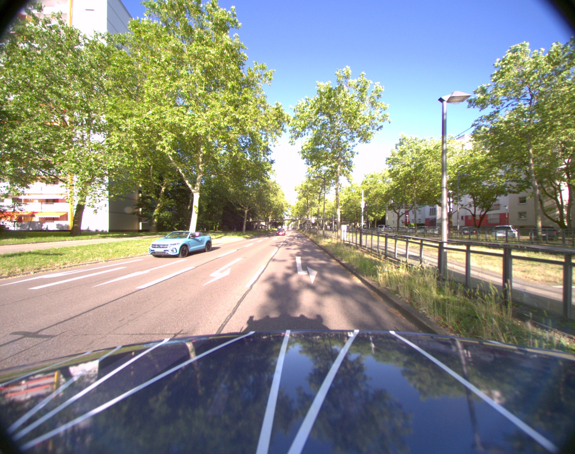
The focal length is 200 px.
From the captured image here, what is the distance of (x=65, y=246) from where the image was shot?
12496 millimetres

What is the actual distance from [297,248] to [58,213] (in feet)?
128

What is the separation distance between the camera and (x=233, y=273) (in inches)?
302

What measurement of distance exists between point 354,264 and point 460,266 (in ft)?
12.5

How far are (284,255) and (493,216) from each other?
169 feet

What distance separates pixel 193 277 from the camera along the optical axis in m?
7.27

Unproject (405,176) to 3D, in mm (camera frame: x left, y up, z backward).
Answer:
(-13694, 6233, -23737)

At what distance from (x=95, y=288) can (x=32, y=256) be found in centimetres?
676

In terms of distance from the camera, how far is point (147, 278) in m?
7.22

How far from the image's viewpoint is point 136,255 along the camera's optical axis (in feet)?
39.2

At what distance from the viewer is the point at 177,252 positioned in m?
10.7

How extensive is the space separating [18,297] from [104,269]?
11.3 feet

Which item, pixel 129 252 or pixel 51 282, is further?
pixel 129 252

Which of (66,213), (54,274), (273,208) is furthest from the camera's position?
(273,208)

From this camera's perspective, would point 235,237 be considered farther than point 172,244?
Yes

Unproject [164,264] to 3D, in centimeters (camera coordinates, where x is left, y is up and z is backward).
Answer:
(607, -172, -989)

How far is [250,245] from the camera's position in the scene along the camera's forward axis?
18.9 metres

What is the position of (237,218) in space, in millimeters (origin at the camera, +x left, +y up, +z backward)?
(13634, 2799, -54296)

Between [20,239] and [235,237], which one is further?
[235,237]

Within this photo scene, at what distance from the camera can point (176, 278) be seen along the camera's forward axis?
278 inches

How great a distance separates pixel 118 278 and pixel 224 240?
17.3 m

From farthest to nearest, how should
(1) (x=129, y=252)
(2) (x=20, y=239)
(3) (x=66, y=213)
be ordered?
(3) (x=66, y=213)
(2) (x=20, y=239)
(1) (x=129, y=252)

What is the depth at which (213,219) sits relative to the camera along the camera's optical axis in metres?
43.8
